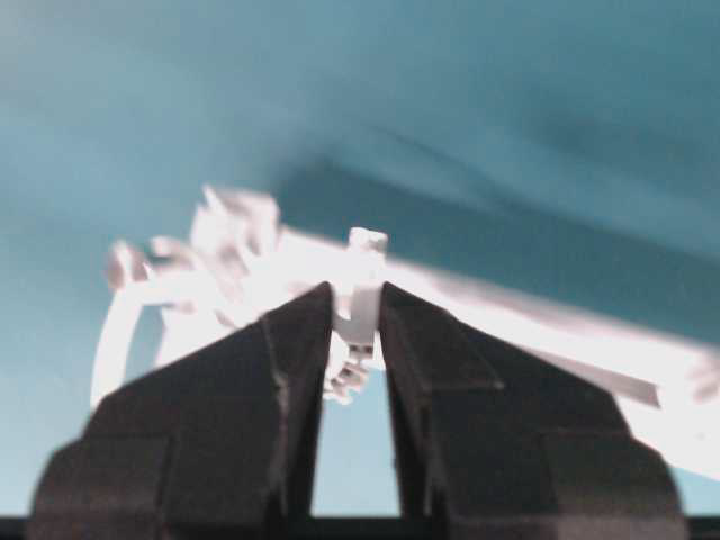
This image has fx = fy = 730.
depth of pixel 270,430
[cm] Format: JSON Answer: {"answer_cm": 7.8}
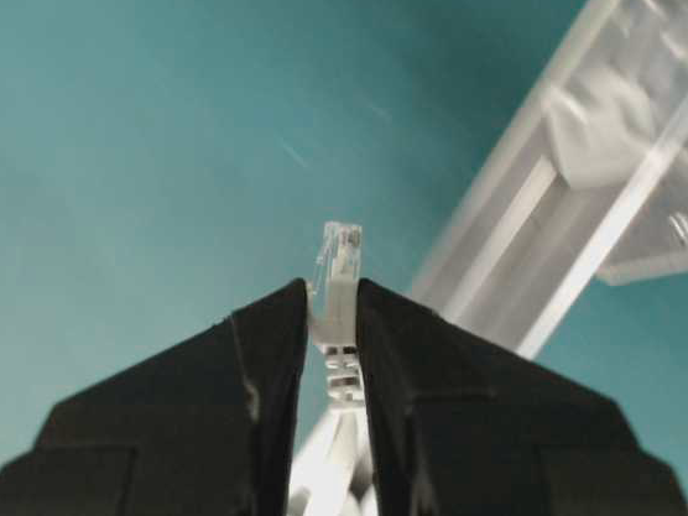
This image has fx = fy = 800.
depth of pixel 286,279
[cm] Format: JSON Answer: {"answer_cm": 22.7}
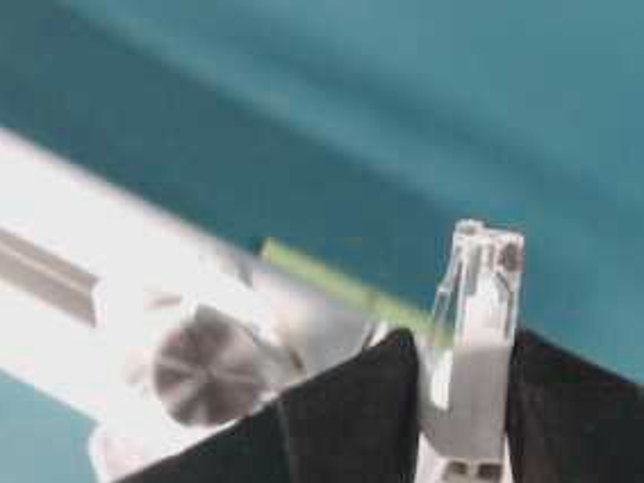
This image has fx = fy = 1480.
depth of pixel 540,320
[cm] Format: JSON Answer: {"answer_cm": 22.1}
